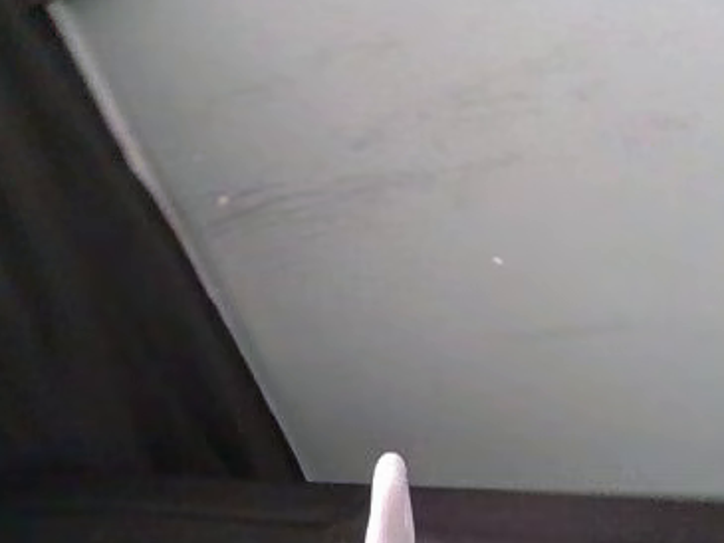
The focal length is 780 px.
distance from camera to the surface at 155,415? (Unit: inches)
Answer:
41.1 in.
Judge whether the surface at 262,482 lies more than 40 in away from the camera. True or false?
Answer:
False.
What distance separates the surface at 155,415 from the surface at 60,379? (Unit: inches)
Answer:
5.3 in.
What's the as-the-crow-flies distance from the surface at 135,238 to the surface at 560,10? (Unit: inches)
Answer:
23.0 in.
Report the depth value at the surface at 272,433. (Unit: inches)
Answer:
42.6 in.
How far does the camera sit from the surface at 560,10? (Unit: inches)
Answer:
26.1 in.
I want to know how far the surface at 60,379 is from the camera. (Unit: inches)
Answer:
38.6 in.
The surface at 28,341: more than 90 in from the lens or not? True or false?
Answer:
False.
